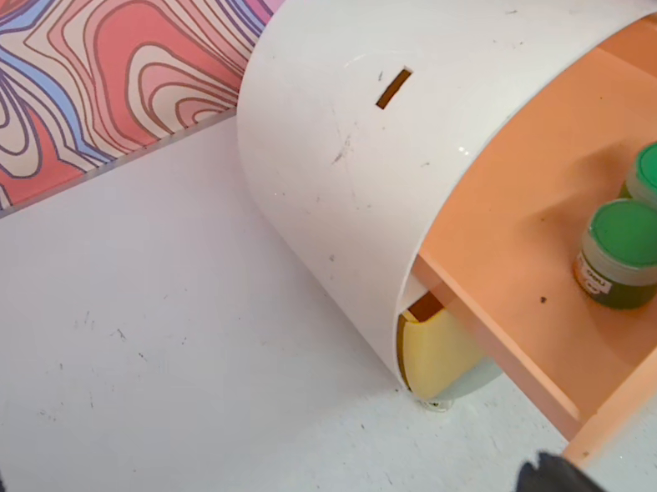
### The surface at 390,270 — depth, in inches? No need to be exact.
11

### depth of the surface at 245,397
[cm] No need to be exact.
46

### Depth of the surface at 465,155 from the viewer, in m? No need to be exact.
0.25

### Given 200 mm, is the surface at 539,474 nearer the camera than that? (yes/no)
yes

